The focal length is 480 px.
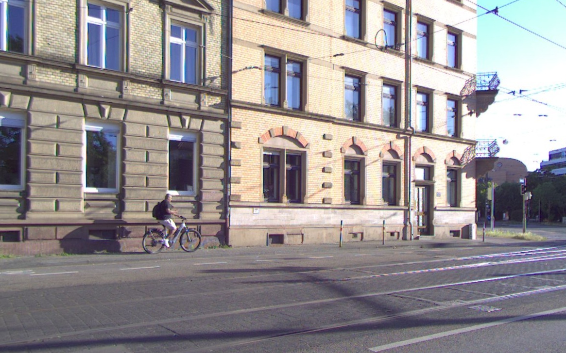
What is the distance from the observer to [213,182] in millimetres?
16833

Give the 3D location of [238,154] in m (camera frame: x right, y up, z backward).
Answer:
(-1.60, 0.75, -17.37)

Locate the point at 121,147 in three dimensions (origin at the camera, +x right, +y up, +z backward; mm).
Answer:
(-5024, 864, -15073)

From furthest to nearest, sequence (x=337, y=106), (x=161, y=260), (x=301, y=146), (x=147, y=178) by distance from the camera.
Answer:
(x=337, y=106) → (x=301, y=146) → (x=147, y=178) → (x=161, y=260)

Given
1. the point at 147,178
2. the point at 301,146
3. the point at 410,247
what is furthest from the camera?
the point at 301,146

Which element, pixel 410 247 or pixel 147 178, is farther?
pixel 410 247

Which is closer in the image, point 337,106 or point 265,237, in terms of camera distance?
point 265,237

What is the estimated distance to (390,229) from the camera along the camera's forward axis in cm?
2203

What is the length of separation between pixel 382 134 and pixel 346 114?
2.35m

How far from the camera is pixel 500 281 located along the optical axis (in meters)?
8.64

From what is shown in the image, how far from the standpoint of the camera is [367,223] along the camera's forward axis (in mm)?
21040

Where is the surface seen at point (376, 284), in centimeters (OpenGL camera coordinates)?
(161, -180, -813)

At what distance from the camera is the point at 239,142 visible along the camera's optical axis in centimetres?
1740

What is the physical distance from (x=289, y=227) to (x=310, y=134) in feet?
12.3

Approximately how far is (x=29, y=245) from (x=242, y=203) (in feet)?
22.9

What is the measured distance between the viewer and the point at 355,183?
21.2 meters

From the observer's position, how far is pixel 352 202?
20.7 m

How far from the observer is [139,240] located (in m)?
14.4

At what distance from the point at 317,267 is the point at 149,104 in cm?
838

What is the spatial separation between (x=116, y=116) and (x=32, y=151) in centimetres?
270

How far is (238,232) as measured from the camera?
17103 mm

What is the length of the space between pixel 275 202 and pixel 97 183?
6503mm

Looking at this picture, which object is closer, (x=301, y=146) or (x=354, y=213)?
(x=301, y=146)
